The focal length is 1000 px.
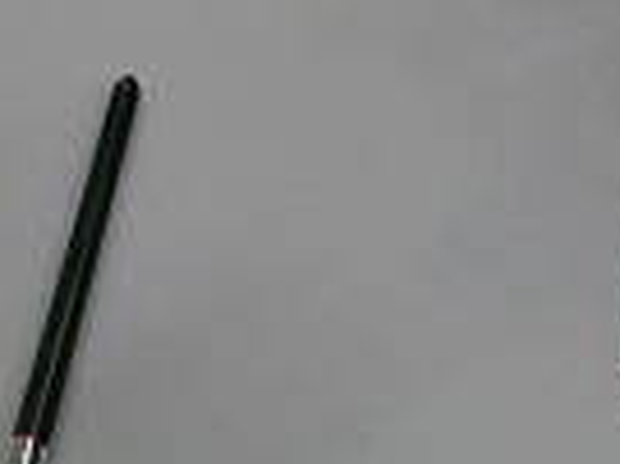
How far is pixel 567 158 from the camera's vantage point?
0.272 m

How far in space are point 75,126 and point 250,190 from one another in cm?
4.6

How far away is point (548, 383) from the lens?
0.228 meters

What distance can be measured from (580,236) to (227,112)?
0.088 metres

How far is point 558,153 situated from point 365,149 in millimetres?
50

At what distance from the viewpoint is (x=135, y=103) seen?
244 millimetres

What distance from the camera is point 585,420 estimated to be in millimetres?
224

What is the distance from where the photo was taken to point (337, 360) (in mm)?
218

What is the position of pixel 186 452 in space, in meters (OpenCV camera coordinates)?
(-0.025, 0.042, 0.196)

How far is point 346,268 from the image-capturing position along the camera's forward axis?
23.3 centimetres

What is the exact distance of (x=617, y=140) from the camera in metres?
0.281

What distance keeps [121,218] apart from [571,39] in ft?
0.487

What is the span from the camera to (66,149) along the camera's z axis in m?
0.235

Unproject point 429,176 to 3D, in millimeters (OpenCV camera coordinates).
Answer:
(28, -14, 257)

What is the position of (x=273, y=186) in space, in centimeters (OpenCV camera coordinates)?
(-1.0, -1.1, 24.3)

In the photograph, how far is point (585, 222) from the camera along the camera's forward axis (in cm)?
25.9

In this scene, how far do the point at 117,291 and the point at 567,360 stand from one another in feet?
0.318

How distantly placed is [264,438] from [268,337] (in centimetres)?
2.3

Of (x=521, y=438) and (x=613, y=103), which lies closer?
(x=521, y=438)

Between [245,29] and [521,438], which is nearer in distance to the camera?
[521,438]
